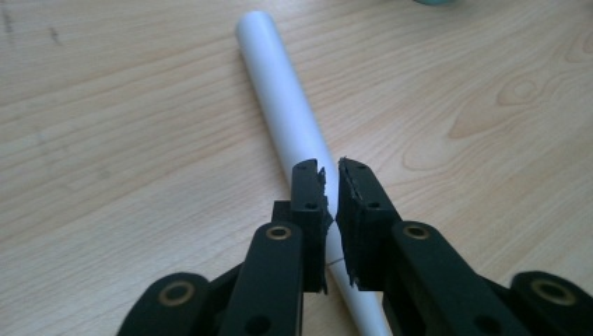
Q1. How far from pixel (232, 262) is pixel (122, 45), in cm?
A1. 14.8

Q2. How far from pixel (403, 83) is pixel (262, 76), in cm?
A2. 10.0

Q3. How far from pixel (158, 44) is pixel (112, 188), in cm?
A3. 9.8

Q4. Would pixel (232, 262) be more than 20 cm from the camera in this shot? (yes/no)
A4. no

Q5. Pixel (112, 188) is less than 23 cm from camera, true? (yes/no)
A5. yes

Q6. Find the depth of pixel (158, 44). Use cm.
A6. 18.9

